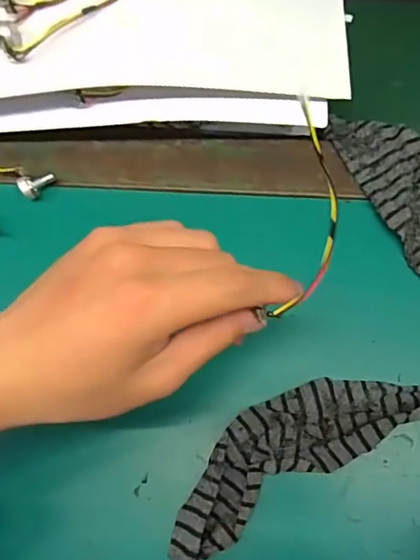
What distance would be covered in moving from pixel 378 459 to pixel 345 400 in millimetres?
52

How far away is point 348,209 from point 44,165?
0.753 feet

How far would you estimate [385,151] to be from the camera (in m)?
0.387

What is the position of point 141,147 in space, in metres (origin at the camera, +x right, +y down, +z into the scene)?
(-0.047, -0.097, 0.411)

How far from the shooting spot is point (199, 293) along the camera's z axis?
21.4 cm

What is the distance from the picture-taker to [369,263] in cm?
36.1

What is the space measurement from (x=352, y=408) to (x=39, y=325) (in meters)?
0.197

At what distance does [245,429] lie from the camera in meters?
0.326

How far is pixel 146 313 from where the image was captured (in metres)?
0.208

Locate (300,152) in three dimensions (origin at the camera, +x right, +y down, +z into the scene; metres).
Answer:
(0.075, -0.097, 0.401)

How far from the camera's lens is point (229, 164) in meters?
0.402

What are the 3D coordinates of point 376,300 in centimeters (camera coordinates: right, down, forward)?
(12.4, 1.6, 35.5)

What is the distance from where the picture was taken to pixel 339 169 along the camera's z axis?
1.270ft

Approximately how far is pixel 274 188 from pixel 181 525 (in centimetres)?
24.9

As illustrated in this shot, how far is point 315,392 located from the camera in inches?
12.73

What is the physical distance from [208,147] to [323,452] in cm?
24.6

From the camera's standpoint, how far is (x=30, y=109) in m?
0.395

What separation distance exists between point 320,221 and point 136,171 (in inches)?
5.68
